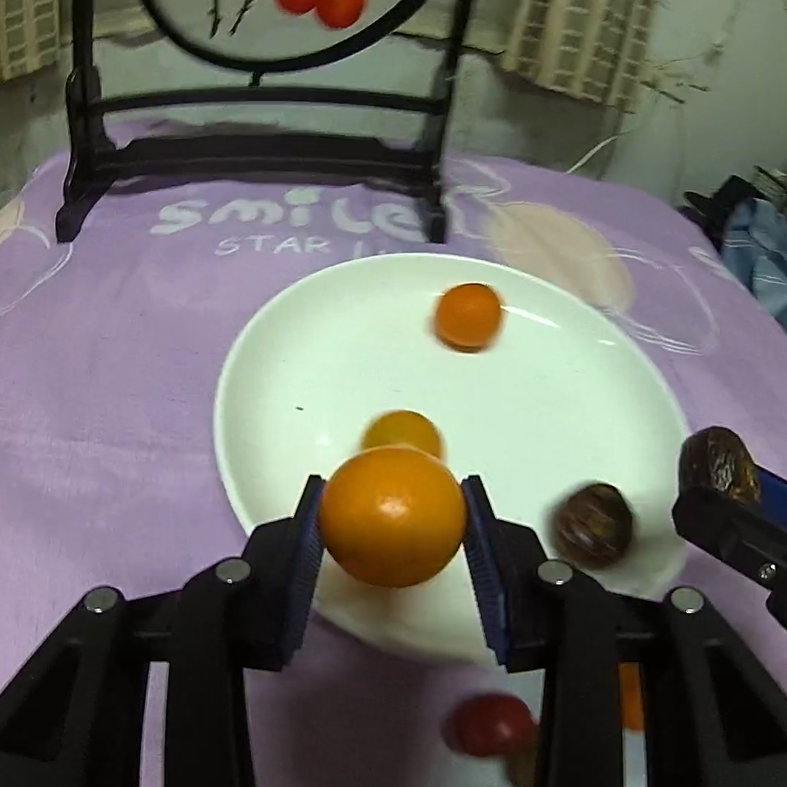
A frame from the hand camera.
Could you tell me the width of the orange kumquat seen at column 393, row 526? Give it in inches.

1.4 in

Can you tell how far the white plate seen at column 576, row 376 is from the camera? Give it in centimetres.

28.1 cm

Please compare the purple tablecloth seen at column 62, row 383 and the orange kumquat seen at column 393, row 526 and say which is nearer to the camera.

The orange kumquat

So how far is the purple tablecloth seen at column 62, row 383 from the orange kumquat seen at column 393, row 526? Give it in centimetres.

22.5 cm

